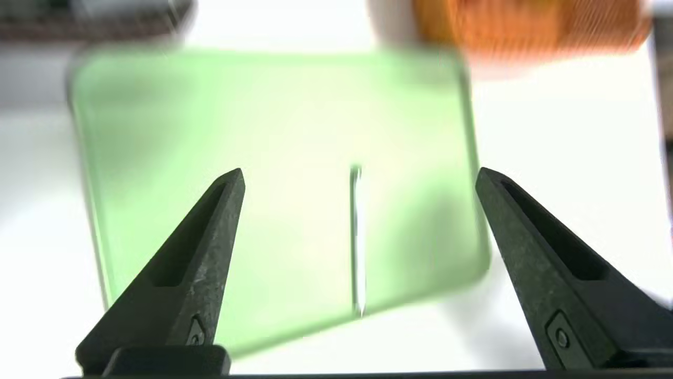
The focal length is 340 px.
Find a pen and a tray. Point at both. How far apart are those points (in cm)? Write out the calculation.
Pen: pixel (357, 242), depth ≈ 33.8 cm
Tray: pixel (157, 132), depth ≈ 28.0 cm
Gap across the image ≈ 19.7 cm
Depth gap = 33.8 − 28.0 = 5.8 cm
Distance = √(gap across the image² + depth gap²) = √(19.7² + 5.8²) = 20.5 cm
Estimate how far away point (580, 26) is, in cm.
43.1
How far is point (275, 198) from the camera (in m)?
0.313
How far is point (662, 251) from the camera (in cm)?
53.6
